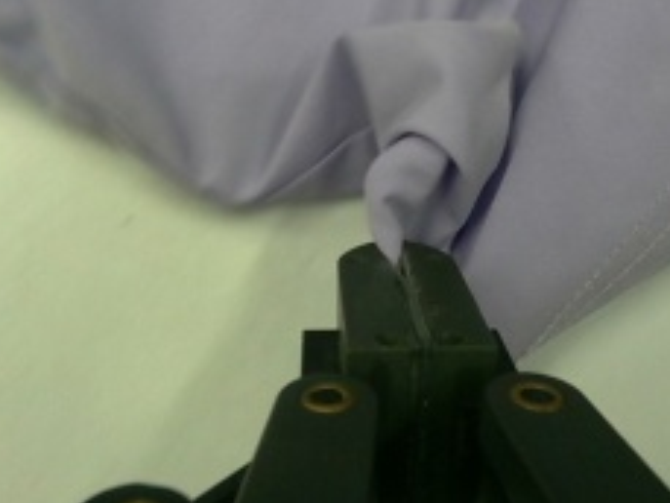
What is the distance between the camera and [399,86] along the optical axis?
11.5 centimetres

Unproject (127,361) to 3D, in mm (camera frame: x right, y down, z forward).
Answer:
(-43, 23, 133)

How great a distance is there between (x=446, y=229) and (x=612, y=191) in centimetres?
2.9

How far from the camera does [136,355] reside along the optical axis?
0.438 feet

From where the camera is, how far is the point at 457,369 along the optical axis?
77mm

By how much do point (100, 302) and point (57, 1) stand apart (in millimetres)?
62

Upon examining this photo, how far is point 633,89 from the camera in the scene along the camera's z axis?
0.112m

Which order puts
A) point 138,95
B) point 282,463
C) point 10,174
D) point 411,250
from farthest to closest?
1. point 10,174
2. point 138,95
3. point 411,250
4. point 282,463

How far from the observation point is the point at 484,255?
0.111 metres

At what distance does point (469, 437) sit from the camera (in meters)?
0.078

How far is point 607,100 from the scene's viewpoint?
0.112 m

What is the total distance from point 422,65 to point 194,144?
0.154 ft

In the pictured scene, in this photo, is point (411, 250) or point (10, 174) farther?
point (10, 174)

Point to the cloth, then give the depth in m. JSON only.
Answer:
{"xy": [422, 194], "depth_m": 0.106}

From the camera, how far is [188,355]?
13.3cm

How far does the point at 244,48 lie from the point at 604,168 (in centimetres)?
7.5

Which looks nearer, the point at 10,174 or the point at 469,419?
the point at 469,419

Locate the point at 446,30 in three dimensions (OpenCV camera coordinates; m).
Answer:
(0.020, -0.040, 0.116)
